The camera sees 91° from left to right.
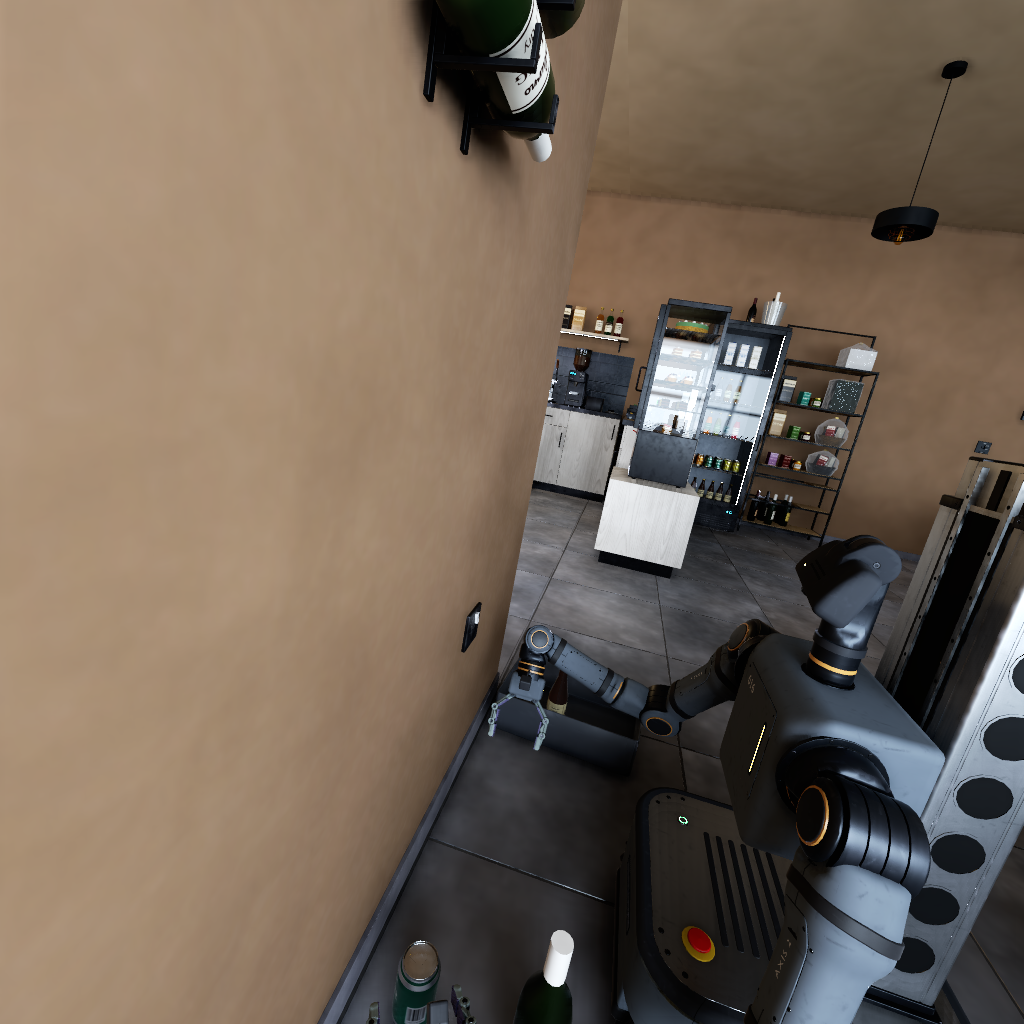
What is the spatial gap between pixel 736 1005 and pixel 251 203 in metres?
1.02

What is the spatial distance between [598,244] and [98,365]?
5730mm

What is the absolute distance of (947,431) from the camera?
4.80 metres

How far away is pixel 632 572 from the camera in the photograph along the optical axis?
10.352ft

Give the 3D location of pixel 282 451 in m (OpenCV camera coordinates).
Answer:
(-0.169, -0.045, 0.370)

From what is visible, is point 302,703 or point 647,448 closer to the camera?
point 302,703

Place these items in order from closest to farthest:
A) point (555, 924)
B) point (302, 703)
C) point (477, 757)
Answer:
point (302, 703), point (555, 924), point (477, 757)

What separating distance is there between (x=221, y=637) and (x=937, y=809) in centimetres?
84.8

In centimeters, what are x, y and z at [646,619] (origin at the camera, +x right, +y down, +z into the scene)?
(66.5, 53.1, 248.1)

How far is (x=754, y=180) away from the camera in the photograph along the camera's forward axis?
4293 mm

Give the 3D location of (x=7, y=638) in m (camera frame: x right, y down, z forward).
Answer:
(-0.221, 0.055, 0.220)

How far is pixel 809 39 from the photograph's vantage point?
2678mm

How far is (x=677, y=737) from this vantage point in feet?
5.29

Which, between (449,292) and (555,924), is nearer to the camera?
(449,292)

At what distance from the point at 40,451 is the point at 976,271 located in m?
6.49

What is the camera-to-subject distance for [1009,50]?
8.276 ft

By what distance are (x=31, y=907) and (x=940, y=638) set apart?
0.93 m

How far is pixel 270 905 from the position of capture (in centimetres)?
50.5

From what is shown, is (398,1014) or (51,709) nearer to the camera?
(51,709)

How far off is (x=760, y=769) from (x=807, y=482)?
199.53 inches

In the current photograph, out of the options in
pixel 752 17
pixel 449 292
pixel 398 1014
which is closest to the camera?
pixel 449 292

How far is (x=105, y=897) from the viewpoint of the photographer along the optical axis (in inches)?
11.91

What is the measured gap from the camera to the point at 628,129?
3854 mm
